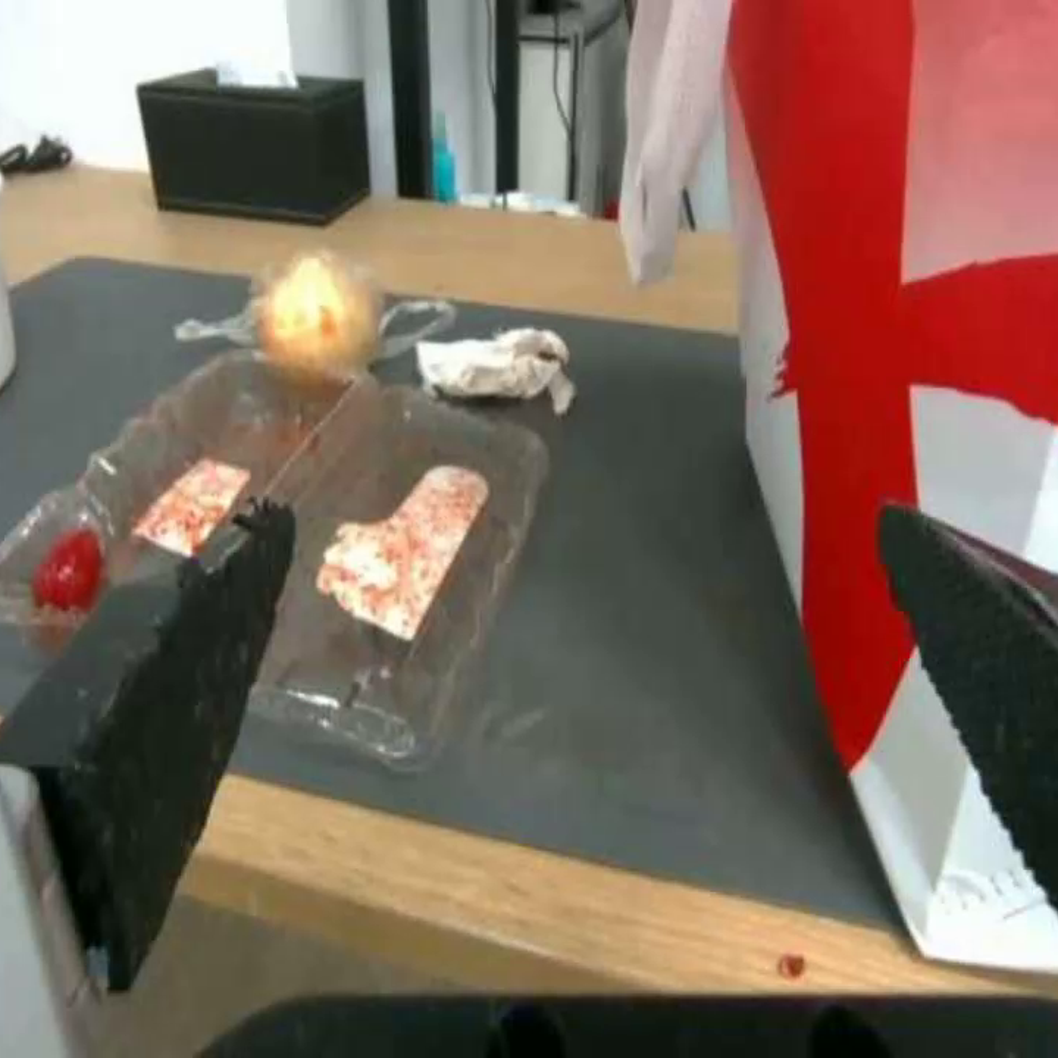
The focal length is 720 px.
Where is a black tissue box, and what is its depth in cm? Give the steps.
Pixel: (237, 152)
Edges: (146, 138), (366, 154)
Size in the image = sqrt((366 - 146)^2 + (154 - 138)^2) = 221 px
Physical size ≈ 22.6 cm
Depth = focal length * physical size / size in the image = 720 * 22.6 / 221 = 73.6 cm
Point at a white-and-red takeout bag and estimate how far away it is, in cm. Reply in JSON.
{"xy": [986, 188], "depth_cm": 16.2}
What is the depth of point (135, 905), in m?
0.079
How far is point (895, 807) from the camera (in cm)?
22.3
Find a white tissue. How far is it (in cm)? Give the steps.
Pixel: (520, 362)
Edges: (417, 350), (566, 375)
Size in the image = sqrt((566 - 417)^2 + (375 - 350)^2) = 151 px
Physical size ≈ 10.3 cm
Depth = focal length * physical size / size in the image = 720 * 10.3 / 151 = 49.1 cm
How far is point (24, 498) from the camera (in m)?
0.388
